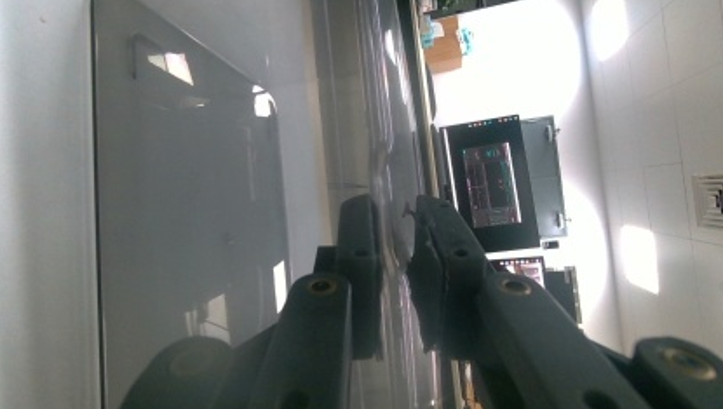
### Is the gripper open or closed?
Nearly closed, with a narrow gap.

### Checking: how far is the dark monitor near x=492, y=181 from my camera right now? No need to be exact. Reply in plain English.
The range from the camera to the dark monitor near x=492, y=181 is 1710mm.

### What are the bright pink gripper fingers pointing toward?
The gripper fingers are black, not pink.

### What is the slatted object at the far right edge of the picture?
It is an air vent in the ceiling.

